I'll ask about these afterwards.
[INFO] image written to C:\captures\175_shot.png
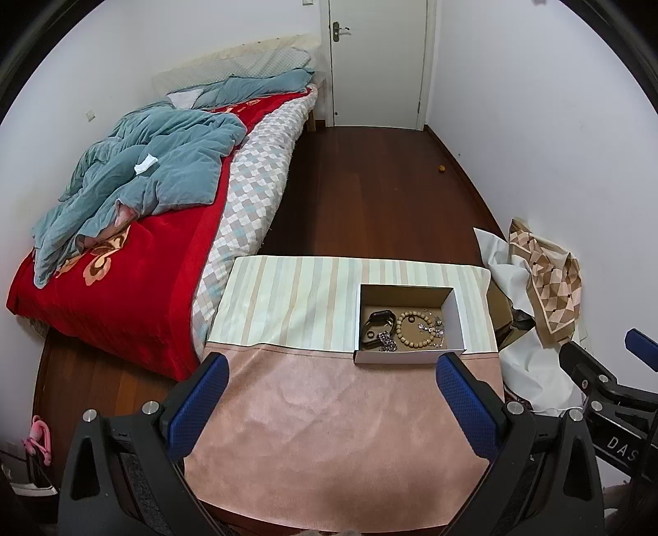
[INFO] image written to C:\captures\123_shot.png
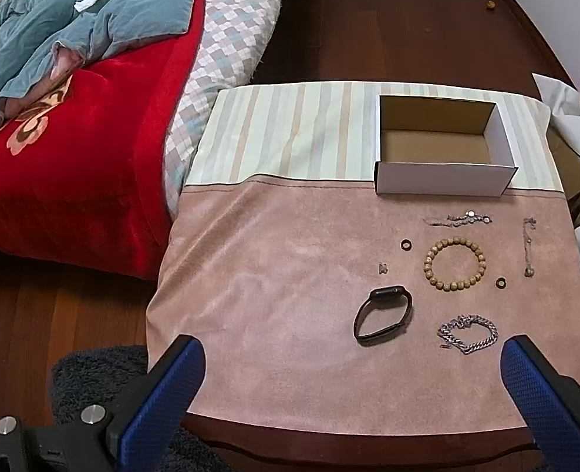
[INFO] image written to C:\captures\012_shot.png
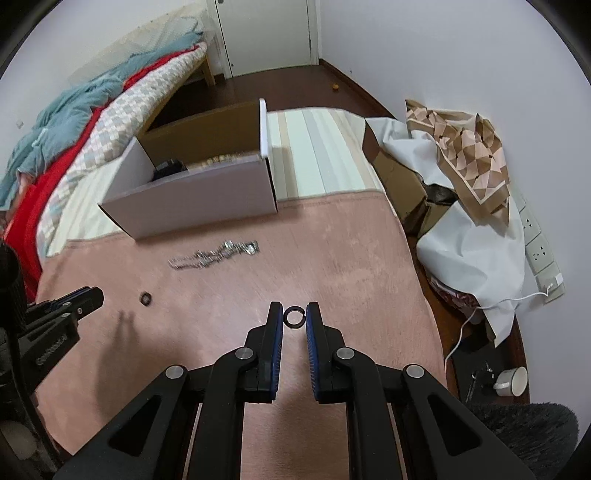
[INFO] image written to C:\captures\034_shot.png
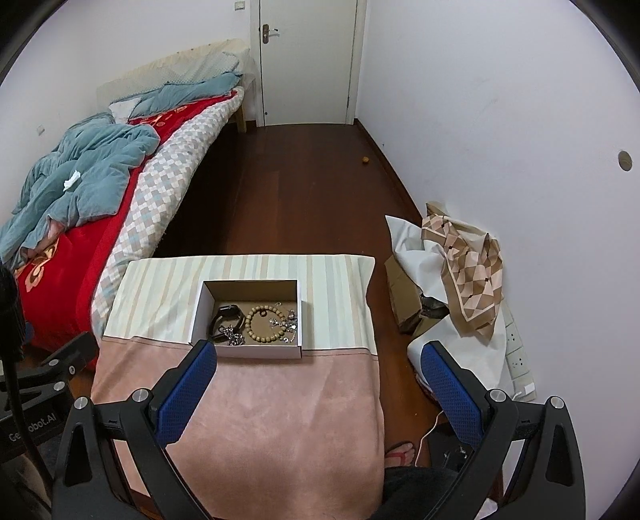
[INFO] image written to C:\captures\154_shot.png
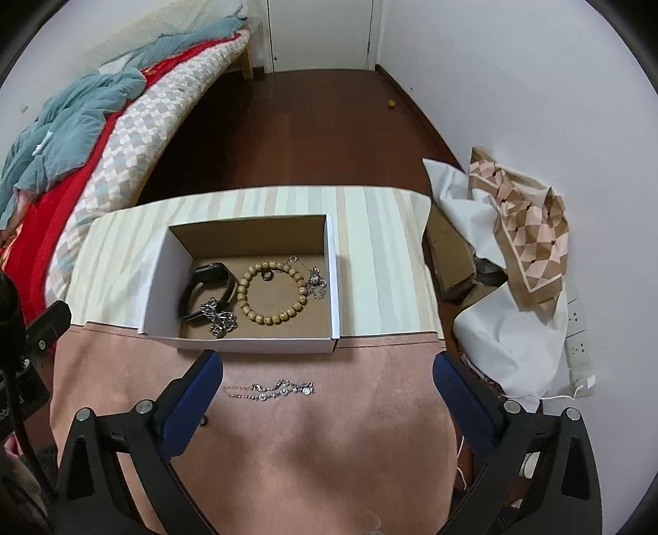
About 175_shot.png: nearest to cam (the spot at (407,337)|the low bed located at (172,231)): the spot at (407,337)
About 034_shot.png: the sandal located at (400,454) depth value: 60.8 cm
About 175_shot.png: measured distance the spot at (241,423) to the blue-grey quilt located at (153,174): 75.2 cm
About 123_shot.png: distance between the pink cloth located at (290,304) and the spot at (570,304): 35.8 cm
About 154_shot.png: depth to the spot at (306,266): 28.9 cm
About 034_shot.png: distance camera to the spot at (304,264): 52.6 cm
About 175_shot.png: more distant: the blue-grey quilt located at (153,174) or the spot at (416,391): the blue-grey quilt located at (153,174)
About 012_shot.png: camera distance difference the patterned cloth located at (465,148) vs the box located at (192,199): 27.1 cm
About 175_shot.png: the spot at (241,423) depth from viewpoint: 35.3 cm
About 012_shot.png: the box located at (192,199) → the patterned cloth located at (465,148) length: 68.6 cm
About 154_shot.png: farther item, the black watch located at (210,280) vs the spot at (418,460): the black watch located at (210,280)
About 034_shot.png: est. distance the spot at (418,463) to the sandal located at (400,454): 9.1 cm
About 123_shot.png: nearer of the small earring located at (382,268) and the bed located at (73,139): the small earring
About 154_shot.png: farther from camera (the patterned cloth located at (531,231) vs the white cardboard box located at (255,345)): the patterned cloth
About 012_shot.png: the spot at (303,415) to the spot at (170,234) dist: 21.6 cm
